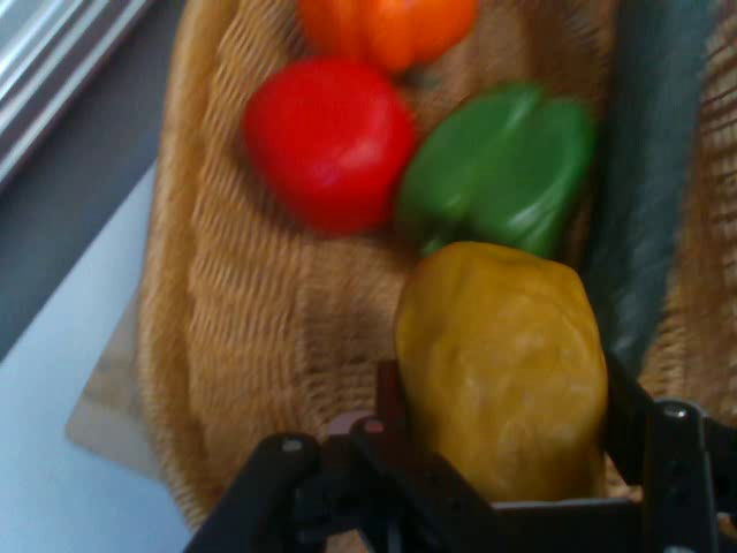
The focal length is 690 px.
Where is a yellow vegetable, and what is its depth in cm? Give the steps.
Position in the image: (503, 369)
Endpoints: (401, 373), (606, 369)
Span in the image = sqrt((606 - 401)^2 + (373 - 369)^2) = 205 px
Actual span: about 4.7 cm
Depth = focal length * actual span / span in the image = 690 * 4.7 / 205 = 15.8 cm
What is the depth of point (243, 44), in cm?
32.8
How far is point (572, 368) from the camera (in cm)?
15.6
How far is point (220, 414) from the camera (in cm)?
29.2
